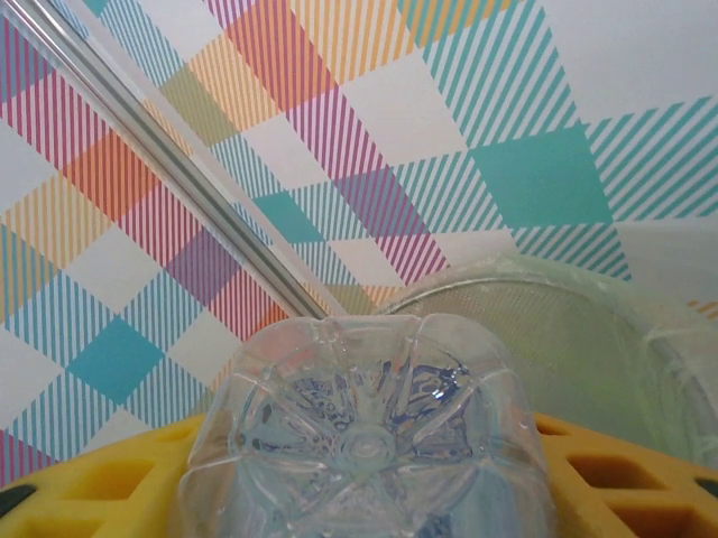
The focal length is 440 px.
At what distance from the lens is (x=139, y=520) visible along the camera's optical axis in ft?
0.18

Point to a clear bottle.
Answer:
[365,437]

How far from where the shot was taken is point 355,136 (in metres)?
0.41

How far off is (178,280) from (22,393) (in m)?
0.23

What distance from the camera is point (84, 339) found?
1.843 ft

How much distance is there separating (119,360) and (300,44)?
46.9cm

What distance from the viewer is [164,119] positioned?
0.57 m

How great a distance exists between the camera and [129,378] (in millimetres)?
598

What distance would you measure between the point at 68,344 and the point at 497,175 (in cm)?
54.0

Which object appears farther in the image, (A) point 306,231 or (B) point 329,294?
(B) point 329,294

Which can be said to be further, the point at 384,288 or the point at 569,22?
the point at 384,288

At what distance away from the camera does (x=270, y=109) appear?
0.45 meters

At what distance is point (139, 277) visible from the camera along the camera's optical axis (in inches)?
23.85

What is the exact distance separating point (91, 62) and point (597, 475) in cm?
65.9

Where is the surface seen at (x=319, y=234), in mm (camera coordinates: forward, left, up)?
(589, 46, 48)

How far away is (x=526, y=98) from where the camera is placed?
298 millimetres

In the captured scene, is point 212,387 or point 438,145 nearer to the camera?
point 438,145

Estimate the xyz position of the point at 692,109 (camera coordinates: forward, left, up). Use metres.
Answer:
(0.251, -0.195, 0.093)
